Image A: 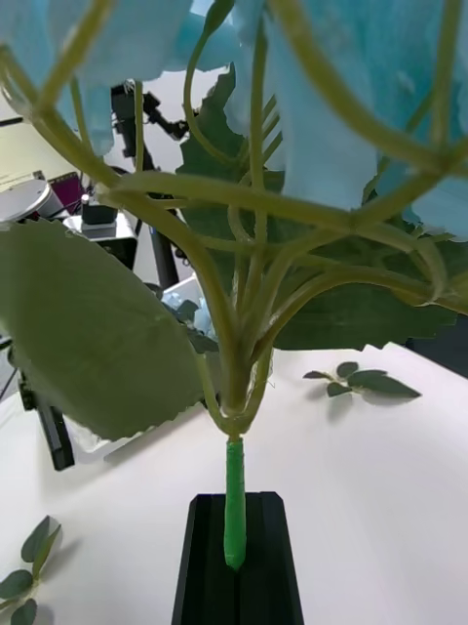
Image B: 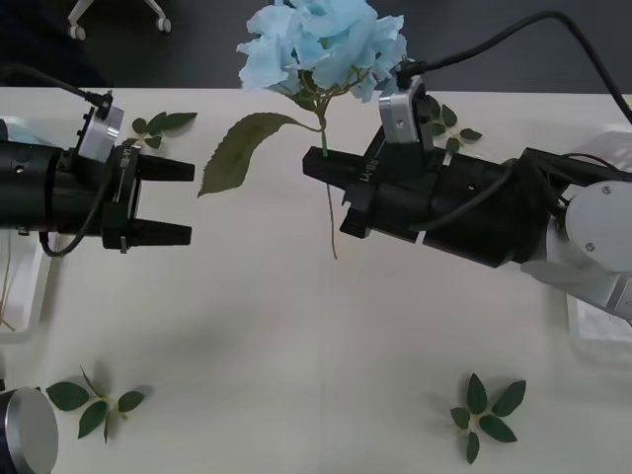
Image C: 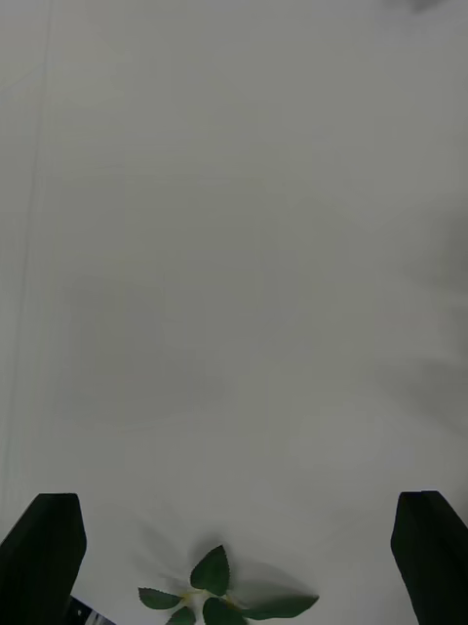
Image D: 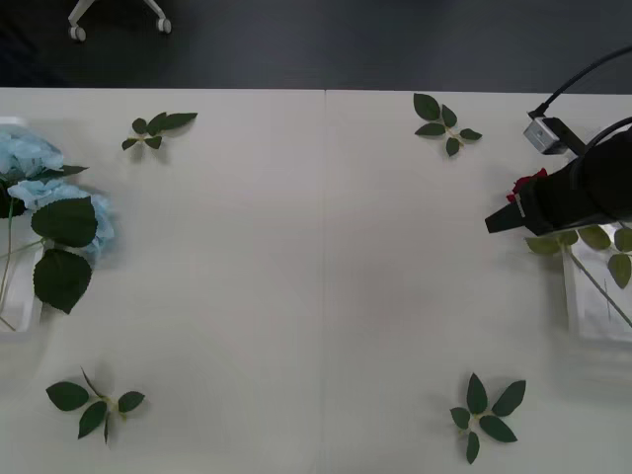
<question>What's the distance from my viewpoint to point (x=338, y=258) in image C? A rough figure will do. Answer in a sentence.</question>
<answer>It's 242 mm away.</answer>
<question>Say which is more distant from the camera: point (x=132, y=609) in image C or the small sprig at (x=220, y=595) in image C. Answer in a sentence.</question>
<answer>That's point (x=132, y=609) in image C.</answer>
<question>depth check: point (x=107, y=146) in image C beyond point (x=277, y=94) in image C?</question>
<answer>yes</answer>
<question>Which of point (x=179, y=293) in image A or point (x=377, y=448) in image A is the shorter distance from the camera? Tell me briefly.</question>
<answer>Point (x=377, y=448) in image A.</answer>
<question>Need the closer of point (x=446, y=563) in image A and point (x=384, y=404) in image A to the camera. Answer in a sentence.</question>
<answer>Point (x=446, y=563) in image A is in front.</answer>
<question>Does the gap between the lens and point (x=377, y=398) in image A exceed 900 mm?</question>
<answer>no</answer>
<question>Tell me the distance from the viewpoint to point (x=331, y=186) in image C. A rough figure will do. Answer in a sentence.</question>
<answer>Point (x=331, y=186) in image C sits about 234 mm away.</answer>
